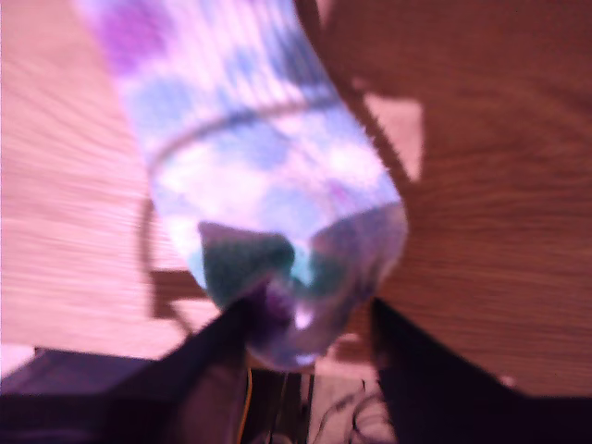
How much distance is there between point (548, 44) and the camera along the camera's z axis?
131 millimetres

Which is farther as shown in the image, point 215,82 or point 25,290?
point 25,290

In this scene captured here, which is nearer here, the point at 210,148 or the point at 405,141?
the point at 210,148

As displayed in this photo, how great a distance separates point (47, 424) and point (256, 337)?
0.229 ft

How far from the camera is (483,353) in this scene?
0.150 meters

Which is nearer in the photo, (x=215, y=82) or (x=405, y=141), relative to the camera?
(x=215, y=82)

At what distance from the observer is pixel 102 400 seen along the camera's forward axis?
0.057m

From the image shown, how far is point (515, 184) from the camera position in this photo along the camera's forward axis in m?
0.139

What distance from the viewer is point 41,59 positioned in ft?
0.445

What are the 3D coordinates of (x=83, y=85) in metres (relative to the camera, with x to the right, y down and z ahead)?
(-0.071, -0.045, 0.137)

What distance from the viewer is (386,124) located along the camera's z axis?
13.6 centimetres

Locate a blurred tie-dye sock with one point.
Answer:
(264, 157)

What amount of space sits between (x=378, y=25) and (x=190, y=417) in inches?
4.74

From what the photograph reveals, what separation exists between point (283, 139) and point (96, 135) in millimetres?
69

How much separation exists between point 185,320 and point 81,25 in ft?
0.339

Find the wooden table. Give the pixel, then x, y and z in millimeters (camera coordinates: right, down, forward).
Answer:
[490,185], at (62, -13, 139)

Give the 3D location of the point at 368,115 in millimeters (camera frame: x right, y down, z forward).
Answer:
(22, -35, 136)

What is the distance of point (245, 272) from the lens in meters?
0.121

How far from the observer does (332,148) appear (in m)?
0.115
